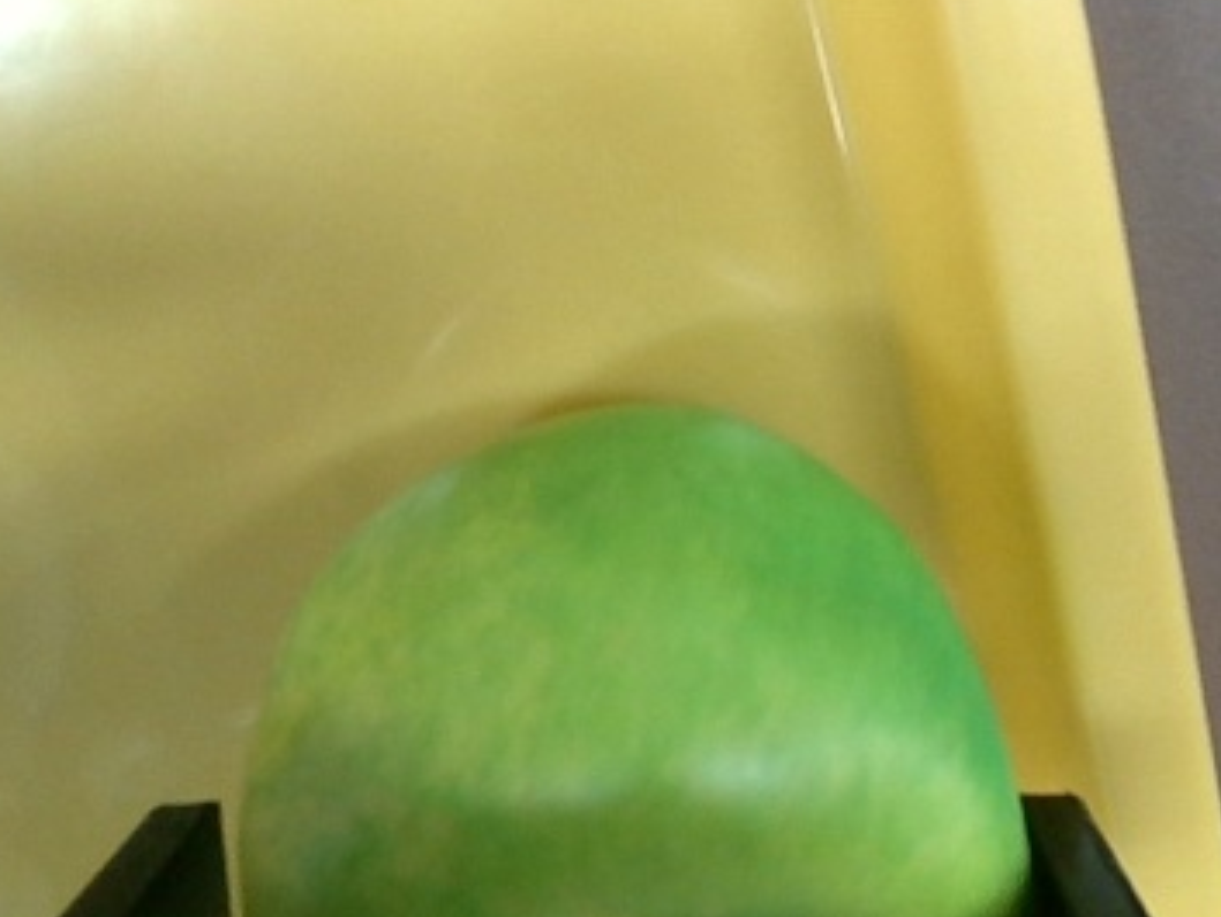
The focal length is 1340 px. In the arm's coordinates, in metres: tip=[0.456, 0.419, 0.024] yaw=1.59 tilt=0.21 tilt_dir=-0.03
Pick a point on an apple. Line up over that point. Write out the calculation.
Apple: at (638, 832)
Where the gripper would land: (622, 825)
Error right in the picture ~ 0.005 m
Error up in the picture ~ 0.035 m
Picture right, in the arm's axes = (cos(yaw), sin(yaw)) = (cos(1.59), sin(1.59)) = (-0.019, 1.000)
Picture up, in the arm's axes = (-sin(yaw), cos(yaw)) = (-1.000, -0.019)
Move = error right * picture right + error up * picture up = 0.005 * (-0.019, 1.000) + 0.035 * (-1.000, -0.019) = (-0.035, 0.004) m
Target = tip + move = (0.456, 0.419) + (-0.035, 0.004) = (0.421, 0.423) m
Length of the move = sqrt((-0.035)**2 + 0.004**2) = 0.035 m
Already lined up (within 0.02 m)? 0.035 >= 0.02, so no
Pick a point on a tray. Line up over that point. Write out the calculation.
Tray: at (274, 5)
Where the gripper would land: (622, 825)
Error right in the picture ~ -0.038 m
Error up in the picture ~ 0.097 m
Picture right, in the arm's axes = (cos(yaw), sin(yaw)) = (cos(1.59), sin(1.59)) = (-0.019, 1.000)
Picture up, in the arm's axes = (-sin(yaw), cos(yaw)) = (-1.000, -0.019)
Move = error right * picture right + error up * picture up = -0.038 * (-0.019, 1.000) + 0.097 * (-1.000, -0.019) = (-0.096, -0.040) m
Target = tip + move = (0.456, 0.419) + (-0.096, -0.040) = (0.360, 0.379) m
Length of the move = sqrt((-0.096)**2 + (-0.040)**2) = 0.104 m
Already lined up (within 0.02 m)? 0.104 >= 0.02, so no
